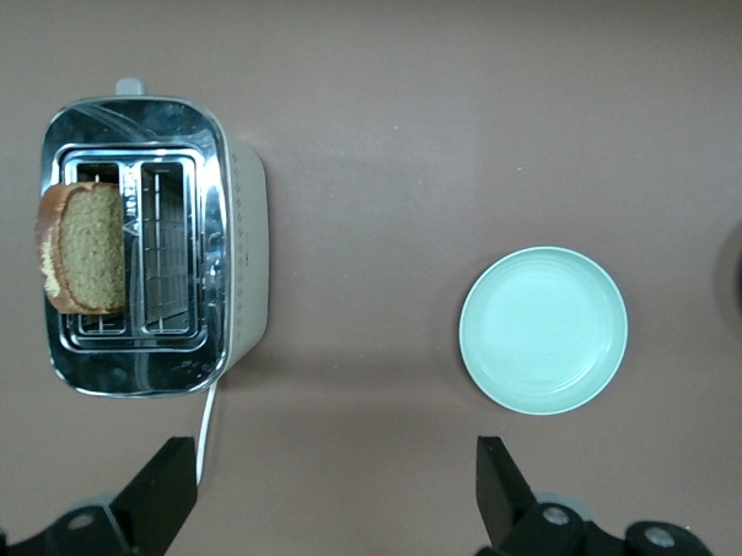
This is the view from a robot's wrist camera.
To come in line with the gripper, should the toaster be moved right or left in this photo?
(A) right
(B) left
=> (A) right
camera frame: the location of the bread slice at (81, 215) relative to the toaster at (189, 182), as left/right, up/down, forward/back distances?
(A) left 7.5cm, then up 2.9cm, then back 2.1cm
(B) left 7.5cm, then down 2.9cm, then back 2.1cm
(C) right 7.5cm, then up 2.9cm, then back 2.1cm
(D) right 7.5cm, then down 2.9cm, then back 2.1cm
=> (B) left 7.5cm, then down 2.9cm, then back 2.1cm
